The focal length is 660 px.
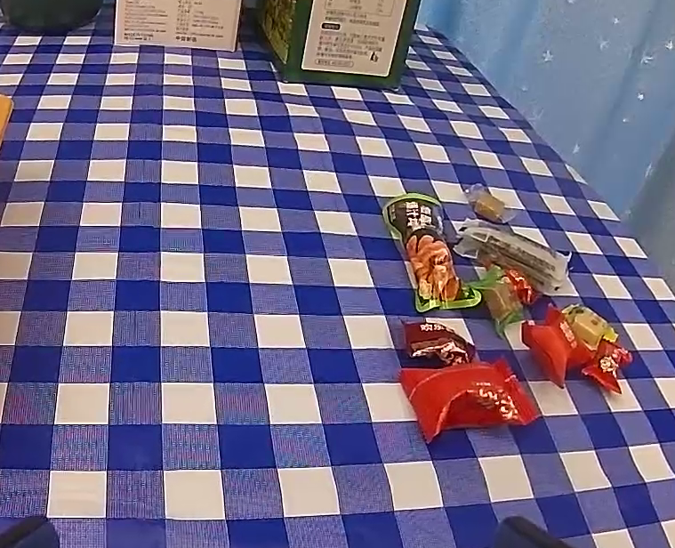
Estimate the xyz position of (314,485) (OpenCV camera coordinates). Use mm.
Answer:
(-11, 105, 321)

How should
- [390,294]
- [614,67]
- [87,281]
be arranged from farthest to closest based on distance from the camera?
[614,67] > [390,294] > [87,281]

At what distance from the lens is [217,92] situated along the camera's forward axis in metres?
0.61

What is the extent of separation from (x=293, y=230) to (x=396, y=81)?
296 millimetres

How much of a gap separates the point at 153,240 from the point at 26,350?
12.4cm

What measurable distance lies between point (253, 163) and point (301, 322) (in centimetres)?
17.8

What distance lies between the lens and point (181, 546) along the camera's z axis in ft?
0.91

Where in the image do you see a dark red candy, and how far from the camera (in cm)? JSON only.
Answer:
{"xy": [434, 342], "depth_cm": 39.9}

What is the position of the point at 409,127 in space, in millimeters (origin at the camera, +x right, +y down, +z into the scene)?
(71, -144, 639)

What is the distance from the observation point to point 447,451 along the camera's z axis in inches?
13.99

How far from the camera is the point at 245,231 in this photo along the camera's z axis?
0.47m

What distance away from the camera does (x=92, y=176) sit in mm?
477

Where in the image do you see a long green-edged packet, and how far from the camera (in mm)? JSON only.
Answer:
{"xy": [425, 253], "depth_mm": 456}

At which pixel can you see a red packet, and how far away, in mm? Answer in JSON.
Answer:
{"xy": [465, 399], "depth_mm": 357}

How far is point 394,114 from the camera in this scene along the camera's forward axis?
653 millimetres

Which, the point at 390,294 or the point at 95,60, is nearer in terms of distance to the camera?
the point at 390,294

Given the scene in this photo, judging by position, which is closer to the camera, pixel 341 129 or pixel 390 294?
pixel 390 294

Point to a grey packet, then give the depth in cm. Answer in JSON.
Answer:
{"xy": [514, 248], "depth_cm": 48.3}

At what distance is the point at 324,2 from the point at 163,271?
0.35 meters

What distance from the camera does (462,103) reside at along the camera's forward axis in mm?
718

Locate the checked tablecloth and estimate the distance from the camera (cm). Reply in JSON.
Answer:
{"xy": [207, 333], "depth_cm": 38.4}

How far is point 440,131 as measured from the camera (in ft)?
2.13
